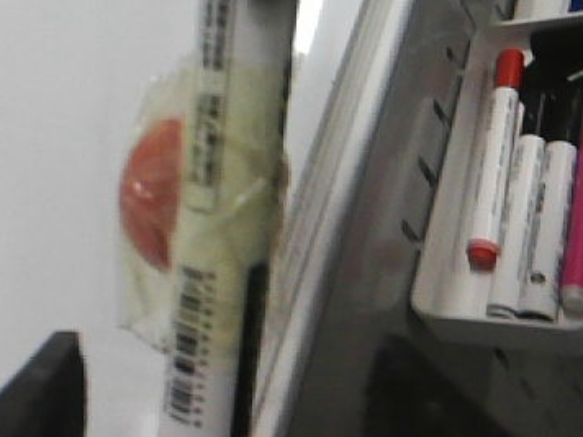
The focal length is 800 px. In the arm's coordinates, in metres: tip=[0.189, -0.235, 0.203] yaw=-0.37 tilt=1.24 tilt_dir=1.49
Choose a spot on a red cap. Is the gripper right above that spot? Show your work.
Red cap: pixel (511, 58)
Spot straight below the gripper: (227, 392)
Offset right in the picture ≈ 0.020 m
Offset up in the picture ≈ 0.321 m
Picture right, in the arm's axes = (cos(yaw), sin(yaw)) = (cos(-0.37), sin(-0.37)) = (0.932, -0.362)
Picture up, in the arm's axes = (-sin(yaw), cos(yaw)) = (0.362, 0.932)
Move = offset right × picture right + offset up × picture up = 0.020 × (0.932, -0.362) + 0.321 × (0.362, 0.932) = (0.135, 0.292) m
New position = tip + move = (0.189, -0.235) + (0.135, 0.292) = (0.324, 0.057) m
Length of the move = √(0.135² + 0.292²) = 0.322 m
Lined up (within 0.02 m)? 0.322 ≥ 0.02, so no
